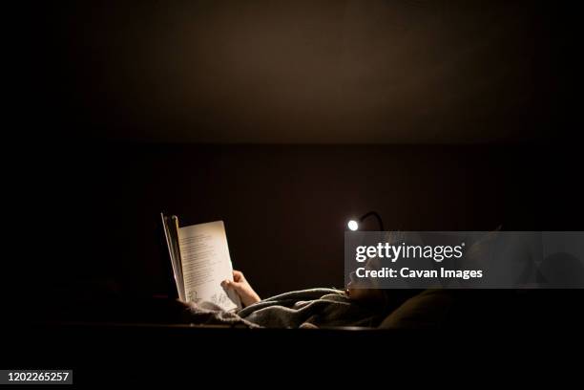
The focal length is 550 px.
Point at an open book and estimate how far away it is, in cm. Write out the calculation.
Pixel: (200, 262)
Edge pixels: (174, 215), (225, 310)
Size in pixels = √((225 - 174)² + (310 - 215)²) = 108 px
Actual size ≈ 32.4 cm
Depth = focal length · actual size / size in pixels = 550 · 32.4 / 108 = 165.0 cm
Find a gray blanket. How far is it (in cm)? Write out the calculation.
Pixel: (292, 312)
Edge pixels: (187, 314), (385, 314)
Size in pixels = 385 - 187 = 198 px
Actual size ≈ 55.5 cm
Depth = focal length · actual size / size in pixels = 550 · 55.5 / 198 = 154.2 cm
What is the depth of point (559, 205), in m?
2.208
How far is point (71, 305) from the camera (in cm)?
128.9
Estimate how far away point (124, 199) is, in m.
2.195
